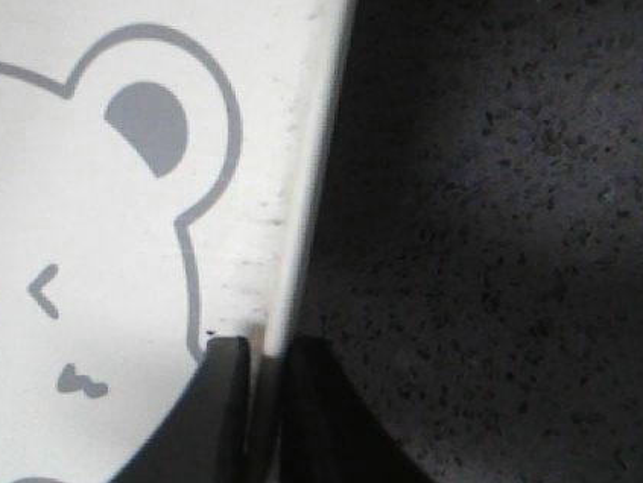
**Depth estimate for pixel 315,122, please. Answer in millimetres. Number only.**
114

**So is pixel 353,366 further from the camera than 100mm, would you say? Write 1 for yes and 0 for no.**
1

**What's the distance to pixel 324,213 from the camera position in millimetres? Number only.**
178

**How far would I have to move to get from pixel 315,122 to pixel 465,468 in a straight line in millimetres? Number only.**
97

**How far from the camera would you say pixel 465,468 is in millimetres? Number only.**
174

